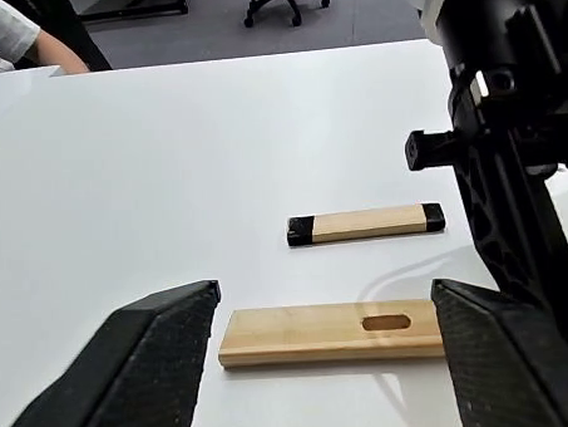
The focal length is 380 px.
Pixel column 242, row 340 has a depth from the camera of 0.25 m.
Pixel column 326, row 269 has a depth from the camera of 0.31 m.
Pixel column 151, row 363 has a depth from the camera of 0.07 m.
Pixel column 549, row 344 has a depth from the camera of 0.06 m.
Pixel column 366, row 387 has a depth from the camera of 0.22 m.
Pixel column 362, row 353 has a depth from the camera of 0.23 m.
